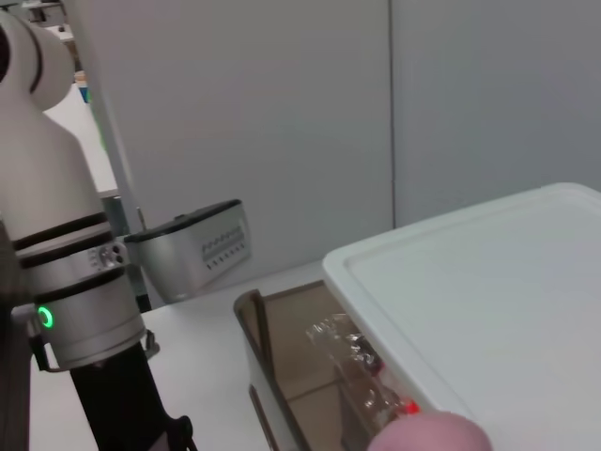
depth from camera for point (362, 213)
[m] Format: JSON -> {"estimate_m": 0.931}
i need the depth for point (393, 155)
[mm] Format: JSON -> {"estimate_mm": 902}
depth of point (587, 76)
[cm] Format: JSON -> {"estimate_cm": 56.8}
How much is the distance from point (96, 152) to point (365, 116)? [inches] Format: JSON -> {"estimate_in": 28.6}
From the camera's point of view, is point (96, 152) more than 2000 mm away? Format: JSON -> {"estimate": false}
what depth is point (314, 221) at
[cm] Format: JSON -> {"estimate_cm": 90.4}
